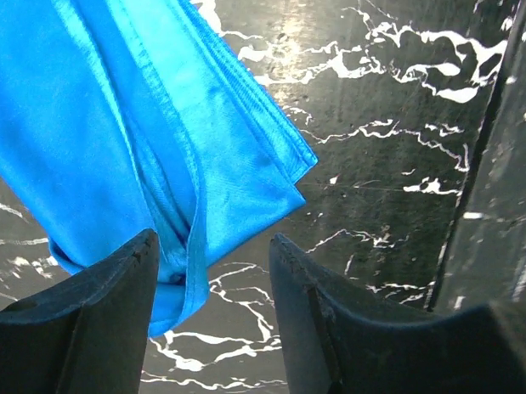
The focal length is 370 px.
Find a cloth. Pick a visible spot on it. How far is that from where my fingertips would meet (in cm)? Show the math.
Where the fingertips would meet: at (211, 237), depth ≈ 14.9 cm
Cloth: at (127, 128), depth ≈ 22.0 cm
Ahead = object depth - fingertip depth = 22.0 - 14.9 = 7.1 cm
Right of the fingertips ≈ -5.1 cm
Down from the fingertips ≈ -5.7 cm
Straight-line distance = √(ahead² + right² + down²) = √(7.1² + (-5.1)² + (-5.7)²) = 10.4 cm
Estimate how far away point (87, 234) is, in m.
0.23
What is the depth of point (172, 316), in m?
0.23
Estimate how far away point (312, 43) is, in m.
0.22
